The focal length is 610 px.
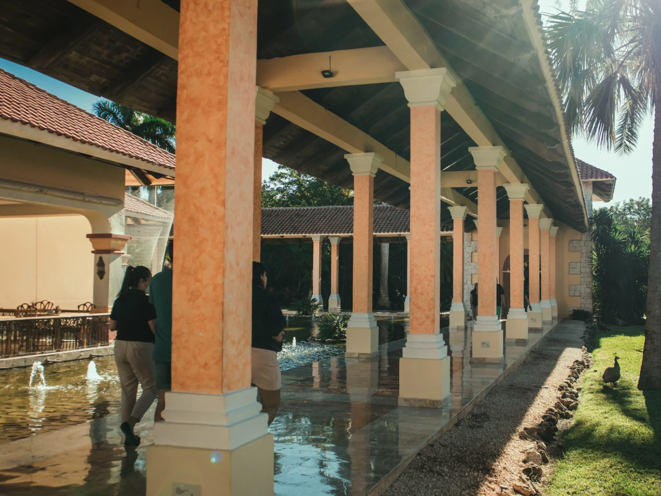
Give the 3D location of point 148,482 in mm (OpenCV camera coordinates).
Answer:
(-1008, 1304, 3490)

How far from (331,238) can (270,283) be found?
37.4ft

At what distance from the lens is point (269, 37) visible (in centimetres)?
717

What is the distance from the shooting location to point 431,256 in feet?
22.9

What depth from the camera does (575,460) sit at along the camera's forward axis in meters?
5.52

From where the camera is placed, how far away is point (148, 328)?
5.28m

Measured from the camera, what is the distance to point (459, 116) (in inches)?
330

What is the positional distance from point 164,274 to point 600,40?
936 centimetres

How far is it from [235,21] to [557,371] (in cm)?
910

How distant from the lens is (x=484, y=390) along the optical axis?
791cm

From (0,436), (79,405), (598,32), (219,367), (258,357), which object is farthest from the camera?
(598,32)

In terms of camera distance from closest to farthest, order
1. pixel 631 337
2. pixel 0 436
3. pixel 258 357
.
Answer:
pixel 258 357 → pixel 0 436 → pixel 631 337

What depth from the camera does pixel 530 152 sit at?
451 inches

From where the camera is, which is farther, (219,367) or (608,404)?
(608,404)

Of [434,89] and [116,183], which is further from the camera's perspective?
[116,183]

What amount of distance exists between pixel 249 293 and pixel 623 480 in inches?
141

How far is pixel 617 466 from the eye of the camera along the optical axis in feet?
17.5

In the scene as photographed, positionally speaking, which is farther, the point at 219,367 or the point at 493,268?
the point at 493,268

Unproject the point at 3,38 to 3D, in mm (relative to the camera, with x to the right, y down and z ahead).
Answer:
(-3256, -2091, 6373)

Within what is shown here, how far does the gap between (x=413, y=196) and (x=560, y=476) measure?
11.0ft

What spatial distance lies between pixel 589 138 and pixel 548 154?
2.38 metres

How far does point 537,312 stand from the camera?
16.9m

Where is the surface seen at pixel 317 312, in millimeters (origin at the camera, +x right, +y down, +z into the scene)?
(-564, 2834, 27331)
